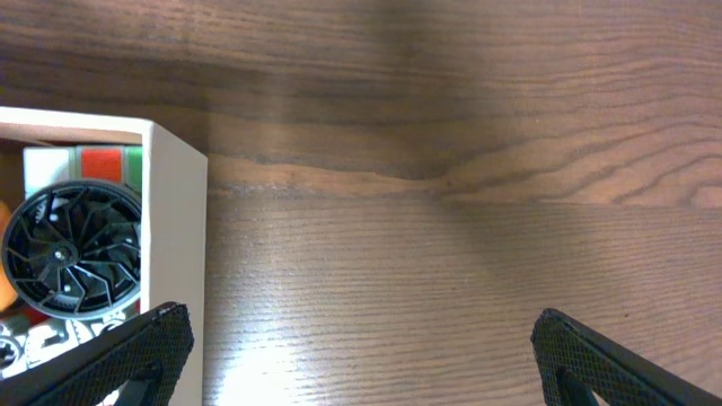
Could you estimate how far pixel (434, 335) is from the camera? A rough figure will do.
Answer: 10 inches
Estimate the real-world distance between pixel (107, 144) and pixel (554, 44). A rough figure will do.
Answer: 12 inches
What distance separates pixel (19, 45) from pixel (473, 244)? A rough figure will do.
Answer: 12 inches
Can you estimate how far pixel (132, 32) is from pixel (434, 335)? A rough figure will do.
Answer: 10 inches
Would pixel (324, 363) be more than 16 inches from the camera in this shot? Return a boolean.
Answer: false
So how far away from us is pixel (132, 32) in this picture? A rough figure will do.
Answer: 8 inches
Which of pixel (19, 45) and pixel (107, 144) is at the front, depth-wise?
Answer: pixel (107, 144)
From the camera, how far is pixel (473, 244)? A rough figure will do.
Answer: 10 inches
